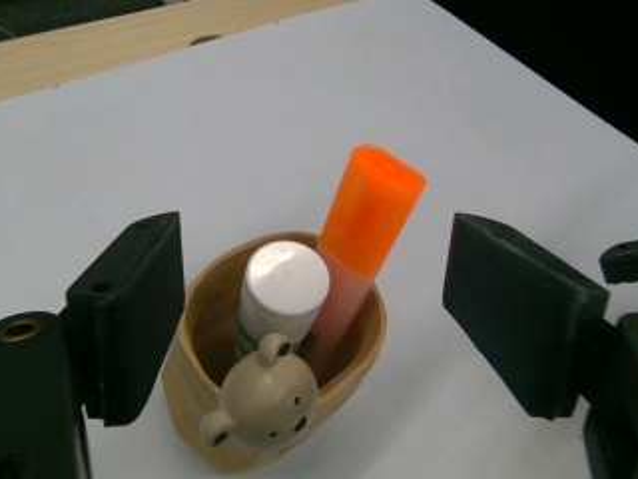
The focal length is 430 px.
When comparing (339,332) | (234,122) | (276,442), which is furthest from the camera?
(234,122)

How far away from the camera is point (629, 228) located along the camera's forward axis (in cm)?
33.7

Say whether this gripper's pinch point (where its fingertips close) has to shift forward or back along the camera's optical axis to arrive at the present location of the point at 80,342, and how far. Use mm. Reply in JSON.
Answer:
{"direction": "back", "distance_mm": 42}

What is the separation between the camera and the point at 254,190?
281mm

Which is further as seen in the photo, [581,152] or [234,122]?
[581,152]

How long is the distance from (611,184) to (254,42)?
31.7 centimetres

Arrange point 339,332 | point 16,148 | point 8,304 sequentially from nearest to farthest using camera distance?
1. point 339,332
2. point 8,304
3. point 16,148

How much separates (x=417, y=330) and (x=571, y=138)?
25.4 centimetres

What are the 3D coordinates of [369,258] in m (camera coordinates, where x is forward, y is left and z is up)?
(0.146, -0.017, -0.006)

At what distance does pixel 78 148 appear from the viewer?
269 millimetres

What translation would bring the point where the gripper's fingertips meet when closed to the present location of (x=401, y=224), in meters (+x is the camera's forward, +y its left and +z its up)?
(0.026, -0.024, 0.011)

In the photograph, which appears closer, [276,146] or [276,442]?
[276,442]

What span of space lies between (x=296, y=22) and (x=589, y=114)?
11.20 inches

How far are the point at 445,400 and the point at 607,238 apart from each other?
191 mm

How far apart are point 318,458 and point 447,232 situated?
167mm

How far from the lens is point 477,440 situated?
0.22 meters

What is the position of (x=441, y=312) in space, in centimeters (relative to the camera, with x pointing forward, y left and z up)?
(26.1, -7.2, -4.3)

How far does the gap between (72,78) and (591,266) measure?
40.8 cm

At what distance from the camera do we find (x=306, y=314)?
0.13 m

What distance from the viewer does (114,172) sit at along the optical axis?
0.27 meters

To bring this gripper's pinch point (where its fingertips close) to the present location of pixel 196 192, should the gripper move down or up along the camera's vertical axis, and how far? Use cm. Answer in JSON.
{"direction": "up", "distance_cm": 3.6}

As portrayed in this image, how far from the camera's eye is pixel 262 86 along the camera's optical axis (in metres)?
0.34

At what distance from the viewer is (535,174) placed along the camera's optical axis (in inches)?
13.80

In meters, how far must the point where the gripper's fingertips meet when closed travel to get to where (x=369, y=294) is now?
0.06

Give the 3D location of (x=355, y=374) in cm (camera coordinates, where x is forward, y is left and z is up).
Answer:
(14.9, -1.2, -4.6)

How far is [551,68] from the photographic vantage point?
49.9cm
